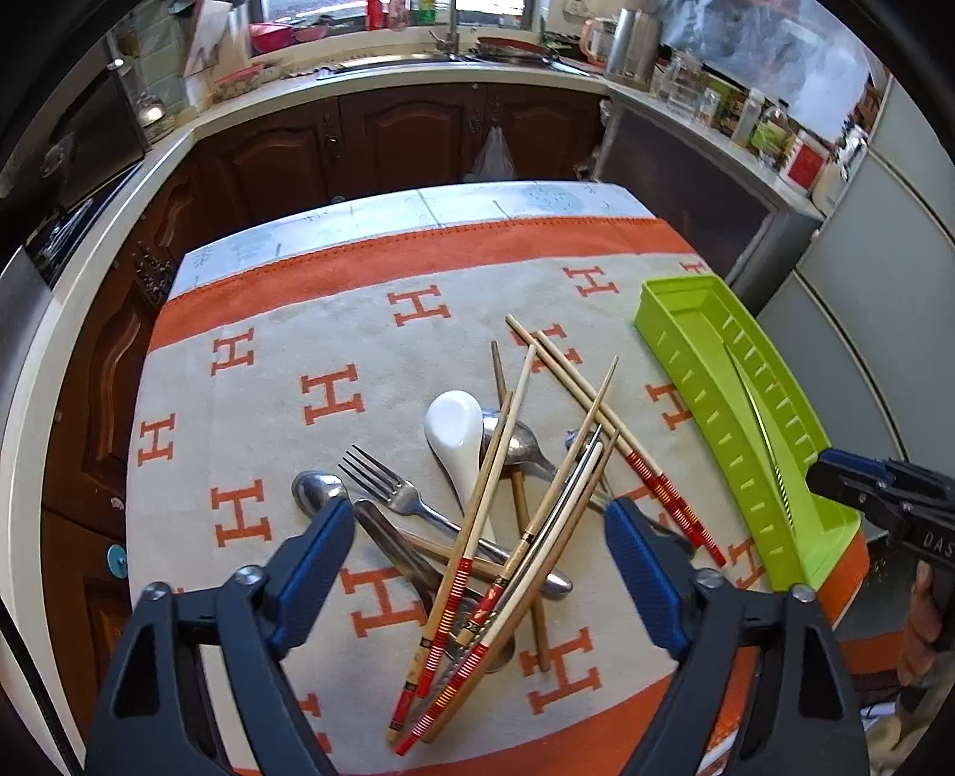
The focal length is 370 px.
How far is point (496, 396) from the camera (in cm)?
27.0
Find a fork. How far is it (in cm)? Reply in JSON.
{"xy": [399, 494], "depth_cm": 22.7}
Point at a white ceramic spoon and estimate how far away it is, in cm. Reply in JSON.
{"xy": [452, 418], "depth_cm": 24.1}
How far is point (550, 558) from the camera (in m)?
0.20
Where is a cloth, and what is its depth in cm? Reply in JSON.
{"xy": [276, 365], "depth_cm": 27.1}
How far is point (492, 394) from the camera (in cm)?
27.0
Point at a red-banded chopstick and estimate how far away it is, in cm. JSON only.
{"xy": [495, 591], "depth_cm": 18.7}
